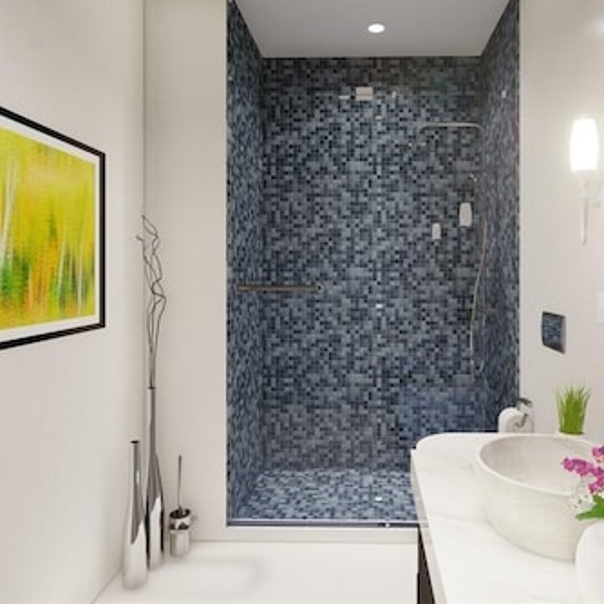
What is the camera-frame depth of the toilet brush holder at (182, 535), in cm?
263.1
